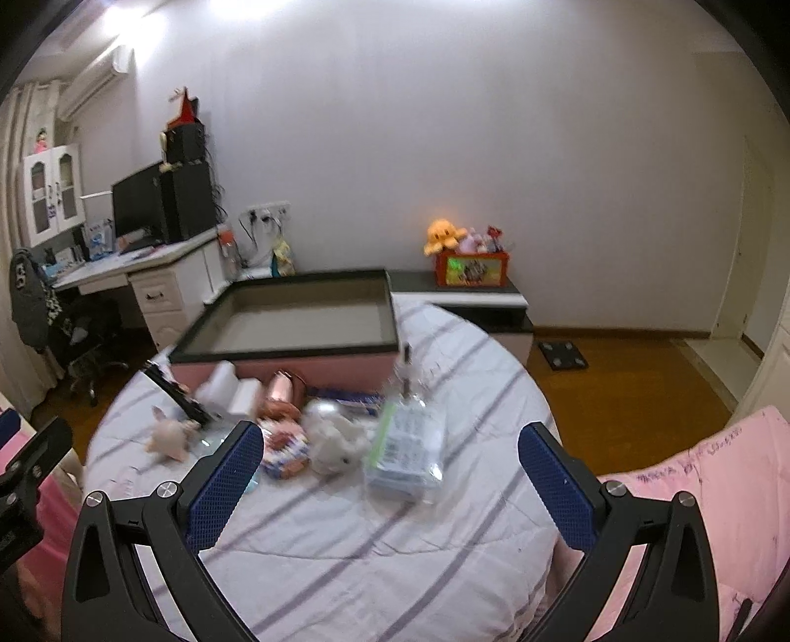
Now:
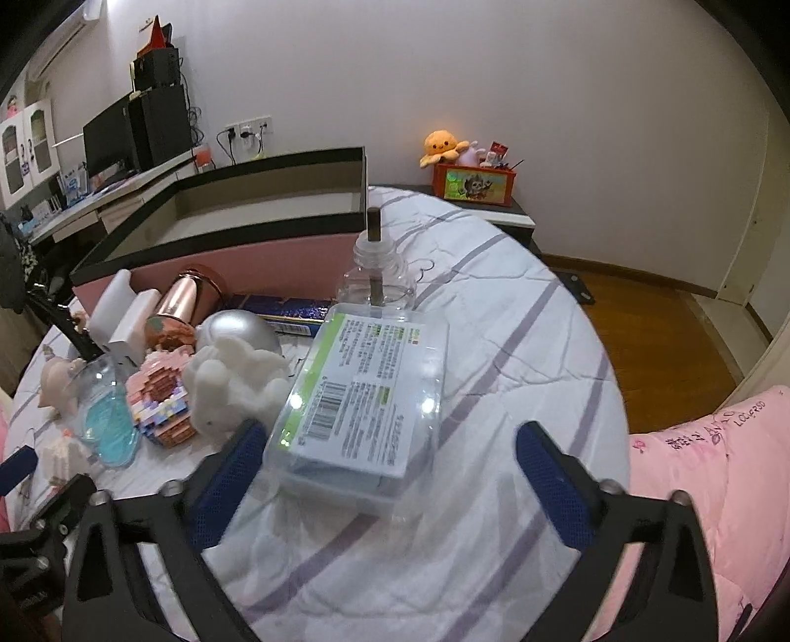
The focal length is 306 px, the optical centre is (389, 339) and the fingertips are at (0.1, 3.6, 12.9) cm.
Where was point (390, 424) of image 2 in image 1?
[422, 455]
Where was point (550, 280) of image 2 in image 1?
[516, 370]
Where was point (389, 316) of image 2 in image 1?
[415, 404]
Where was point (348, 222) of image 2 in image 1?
[388, 349]
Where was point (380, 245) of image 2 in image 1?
[410, 365]
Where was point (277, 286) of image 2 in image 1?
[341, 382]
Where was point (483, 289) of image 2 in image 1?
[470, 382]
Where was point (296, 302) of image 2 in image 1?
[358, 394]
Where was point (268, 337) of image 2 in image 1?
[349, 415]
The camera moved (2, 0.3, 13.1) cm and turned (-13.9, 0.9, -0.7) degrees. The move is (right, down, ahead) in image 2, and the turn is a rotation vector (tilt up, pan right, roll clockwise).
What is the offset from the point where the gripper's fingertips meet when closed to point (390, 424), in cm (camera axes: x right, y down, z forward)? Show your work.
Match in image 1: (422, 455)
Lens distortion: too large to triangulate
Depth ≈ 10.3 cm
Right of the camera = (x - centre x) * depth / focal length = (390 - 389) * 10.3 / 306 = 0.0 cm
Down from the camera = (y - centre y) * depth / focal length = (424 - 339) * 10.3 / 306 = 2.9 cm
Offset = (right, down, depth) - fingertips = (0.0, 2.9, 10.3) - (0.1, 3.6, 12.9) = (-0.1, -0.7, -2.6) cm
Would the fingertips close on that exact spot? maybe
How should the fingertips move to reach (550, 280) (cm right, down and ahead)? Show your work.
Match in image 1: (516, 370)
Lens distortion: too large to triangulate
Depth ≈ 22.0 cm
Right of the camera ≈ 13.1 cm
Down from the camera ≈ -4.8 cm
Offset = (right, down, depth) - fingertips = (13.1, -4.8, 22.0) - (0.1, 3.6, 12.9) = (13.0, -8.4, 9.1) cm
Would the fingertips close on that exact spot? no
